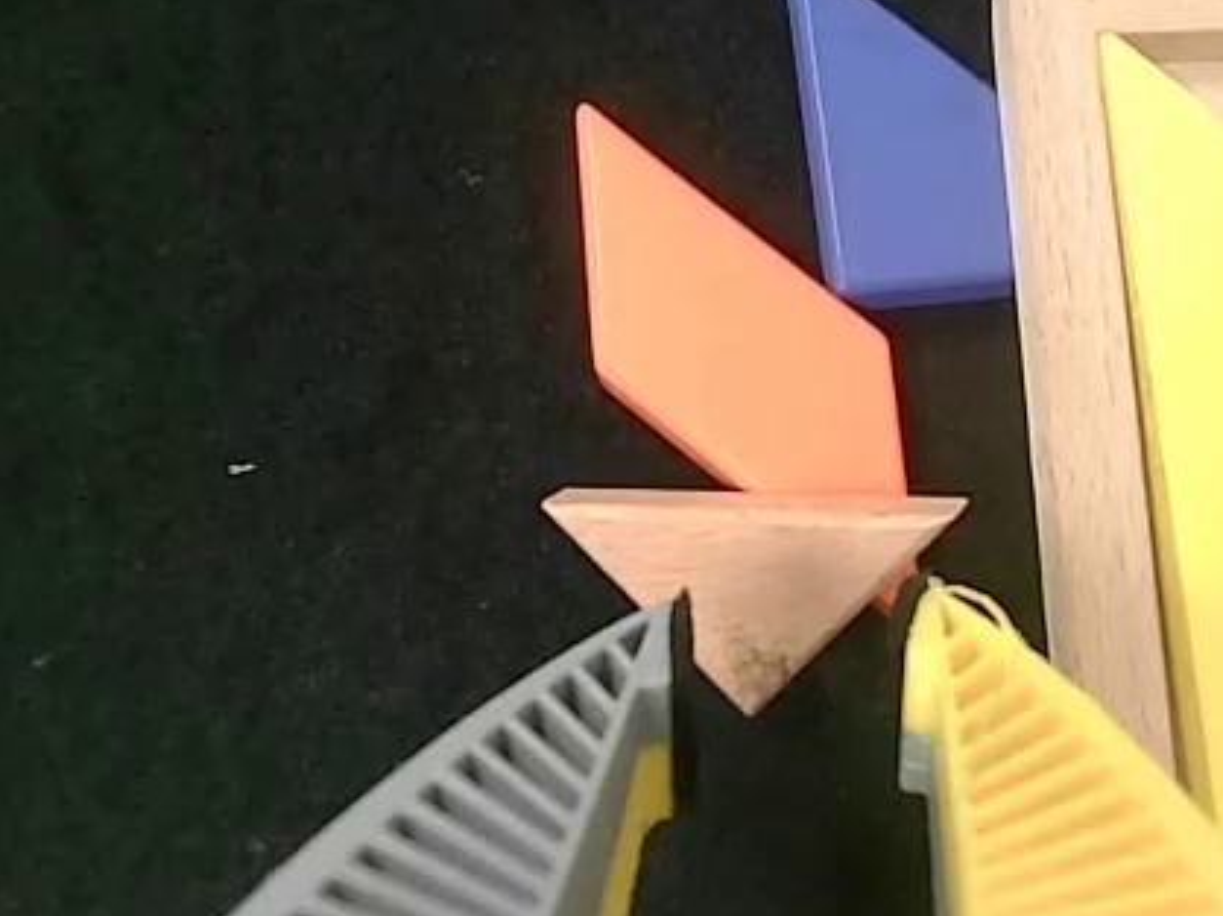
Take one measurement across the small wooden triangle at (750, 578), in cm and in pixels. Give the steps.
Actual size ≈ 2.5 cm
Endpoints: (746, 715), (753, 496)
Size in the image = √((753 - 746)² + (715 - 496)²) = 219 px
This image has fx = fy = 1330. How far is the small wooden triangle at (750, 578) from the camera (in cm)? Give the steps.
Distance from the camera = focal length · actual size / size in the image = 1330 · 2.5 / 219 = 15.2 cm
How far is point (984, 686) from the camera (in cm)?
11.3
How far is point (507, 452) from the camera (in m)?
0.16
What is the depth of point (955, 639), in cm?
11.9
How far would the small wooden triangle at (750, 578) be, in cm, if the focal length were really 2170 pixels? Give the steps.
Distance from the camera = focal length · actual size / size in the image = 2170 · 2.5 / 219 = 24.8 cm
